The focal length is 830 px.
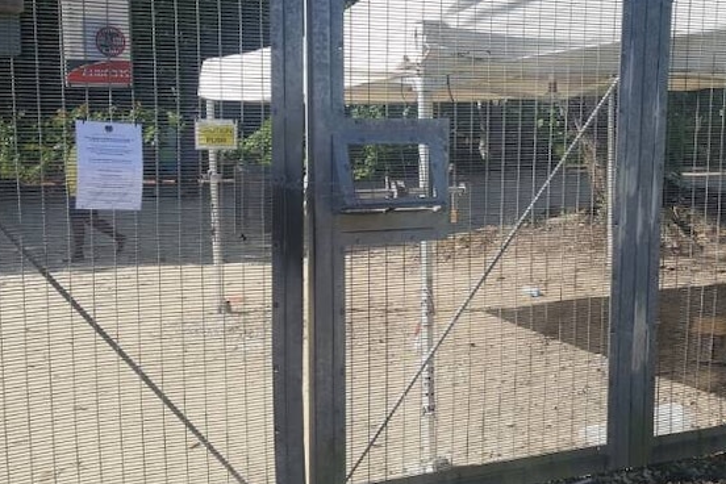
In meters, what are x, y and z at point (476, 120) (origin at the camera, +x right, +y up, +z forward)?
(0.49, 0.52, 3.50)

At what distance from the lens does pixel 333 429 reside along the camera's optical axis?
3.43 m

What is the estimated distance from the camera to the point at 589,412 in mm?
4034

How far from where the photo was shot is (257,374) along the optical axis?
11.1ft

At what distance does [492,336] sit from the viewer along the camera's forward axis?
3937mm

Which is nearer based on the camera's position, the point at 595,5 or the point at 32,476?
the point at 32,476

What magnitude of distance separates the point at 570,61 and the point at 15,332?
8.29 ft

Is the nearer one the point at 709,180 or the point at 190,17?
the point at 190,17

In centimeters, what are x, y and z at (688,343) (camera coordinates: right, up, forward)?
(170, -53, 430)

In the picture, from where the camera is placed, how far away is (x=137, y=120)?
298 cm

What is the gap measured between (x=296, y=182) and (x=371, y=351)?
33.1 inches

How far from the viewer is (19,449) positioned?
3084mm

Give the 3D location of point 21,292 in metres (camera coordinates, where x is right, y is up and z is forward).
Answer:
(-1.21, -0.18, 2.95)

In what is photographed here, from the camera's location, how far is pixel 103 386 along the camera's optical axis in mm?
3143

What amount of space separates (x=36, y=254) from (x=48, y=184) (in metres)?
0.25

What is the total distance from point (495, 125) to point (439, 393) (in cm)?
127

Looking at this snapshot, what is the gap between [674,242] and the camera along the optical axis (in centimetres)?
412

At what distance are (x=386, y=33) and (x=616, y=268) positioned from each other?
155 centimetres

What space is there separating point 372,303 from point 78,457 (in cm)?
129

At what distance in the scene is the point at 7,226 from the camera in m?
2.88
